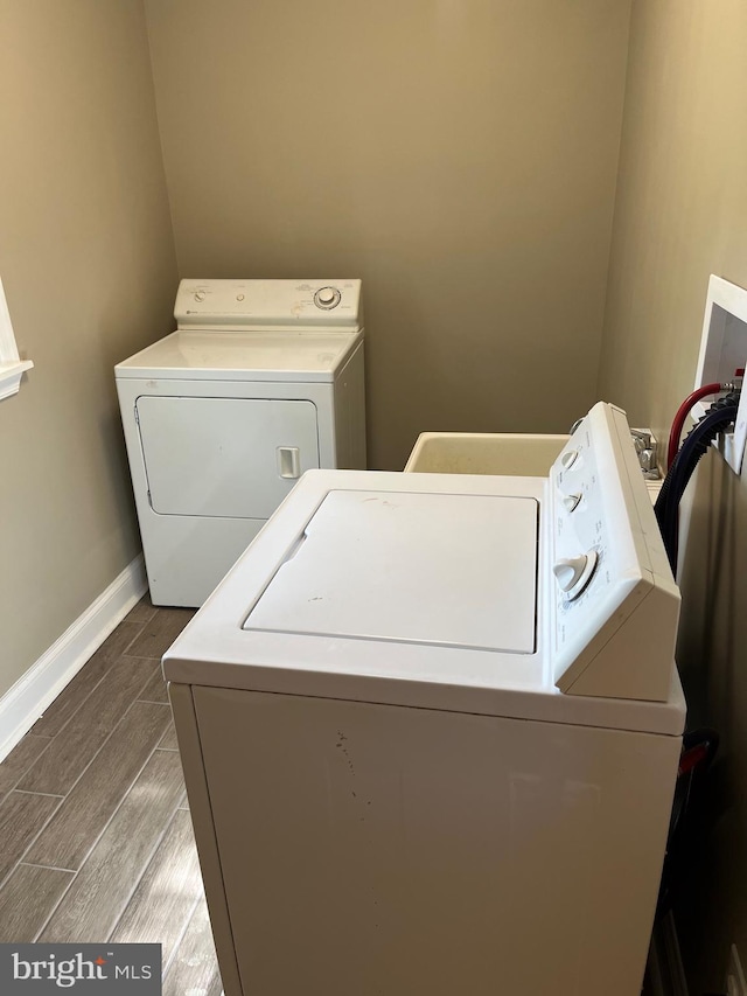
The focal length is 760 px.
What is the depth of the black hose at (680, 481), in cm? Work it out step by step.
Endpoints: (739, 387), (669, 565)
True size ≈ 28.0 cm
Size in the image = √((739 − 669)² + (565 − 387)²) = 191 px
Distance = focal length × true size ÷ size in the image = 760 × 28.0 ÷ 191 = 111.4 cm
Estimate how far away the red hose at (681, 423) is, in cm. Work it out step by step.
Endpoints: (721, 382), (666, 464)
True size ≈ 15.8 cm
Size in the image = √((721 − 666)² + (464 − 382)²) = 99 px
Distance = focal length × true size ÷ size in the image = 760 × 15.8 ÷ 99 = 121.3 cm
